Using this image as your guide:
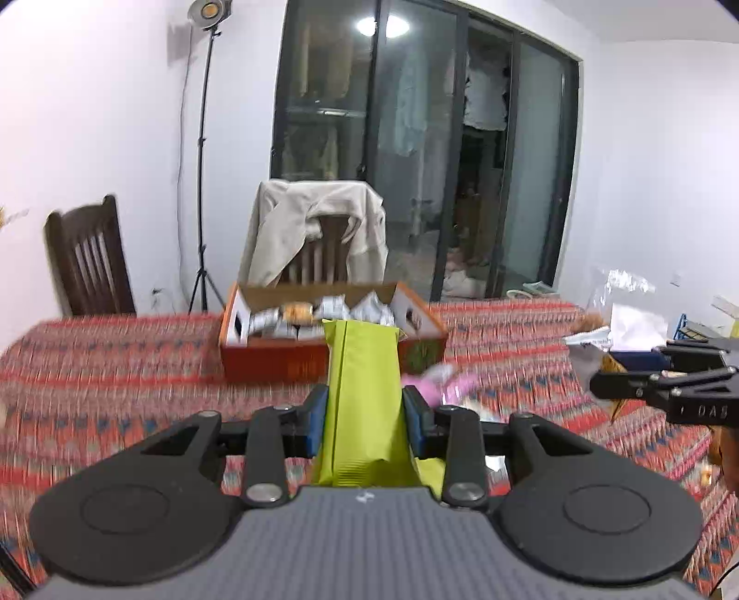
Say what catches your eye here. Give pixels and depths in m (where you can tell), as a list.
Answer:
- orange cardboard box (277, 360): 0.448 m
- jacket (314, 232): 1.292 m
- patterned red cloth (116, 369): 0.432 m
- long lime-green snack bar (363, 397)

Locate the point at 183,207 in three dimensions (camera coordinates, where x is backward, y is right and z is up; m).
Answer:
(-1.520, -0.926, 0.512)

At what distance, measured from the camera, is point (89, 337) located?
0.498 meters

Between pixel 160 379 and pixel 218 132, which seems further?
pixel 218 132

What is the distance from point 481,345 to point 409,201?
173.2 cm

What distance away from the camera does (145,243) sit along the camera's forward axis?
3.999 feet

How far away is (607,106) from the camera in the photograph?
6.412 feet

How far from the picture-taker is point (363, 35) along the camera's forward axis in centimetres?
164.8

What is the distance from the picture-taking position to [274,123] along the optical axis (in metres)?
1.658

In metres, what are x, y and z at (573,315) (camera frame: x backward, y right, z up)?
(-0.801, 0.550, -0.019)

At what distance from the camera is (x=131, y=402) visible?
37.6 centimetres

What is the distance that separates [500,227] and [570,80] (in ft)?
4.978

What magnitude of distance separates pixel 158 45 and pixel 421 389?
5.471ft

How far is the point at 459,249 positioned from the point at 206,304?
7.232 ft

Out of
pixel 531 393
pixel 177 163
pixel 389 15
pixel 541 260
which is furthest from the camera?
pixel 541 260

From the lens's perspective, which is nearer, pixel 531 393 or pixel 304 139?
pixel 531 393

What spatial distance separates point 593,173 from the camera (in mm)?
2224

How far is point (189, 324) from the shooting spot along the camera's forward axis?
0.595 m
